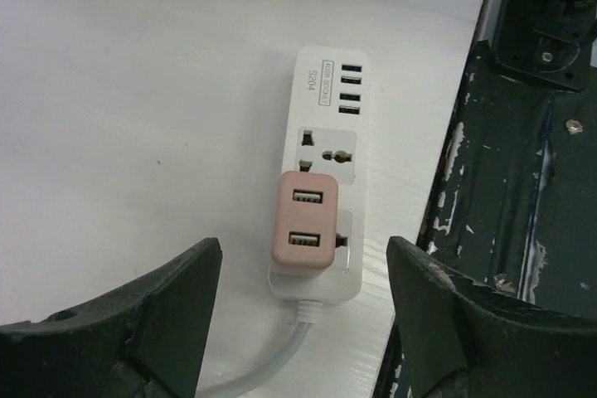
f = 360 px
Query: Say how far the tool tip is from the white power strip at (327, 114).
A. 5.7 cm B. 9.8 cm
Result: B
